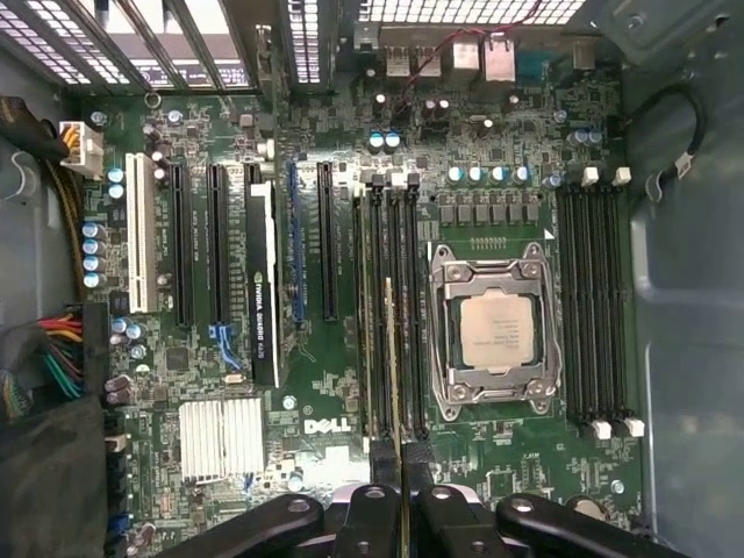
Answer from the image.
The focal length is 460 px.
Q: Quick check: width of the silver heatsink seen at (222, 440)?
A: approx. 4.3 centimeters
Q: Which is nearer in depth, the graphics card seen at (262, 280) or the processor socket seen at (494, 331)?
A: the graphics card
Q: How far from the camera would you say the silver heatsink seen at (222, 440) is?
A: approx. 25.1 centimeters
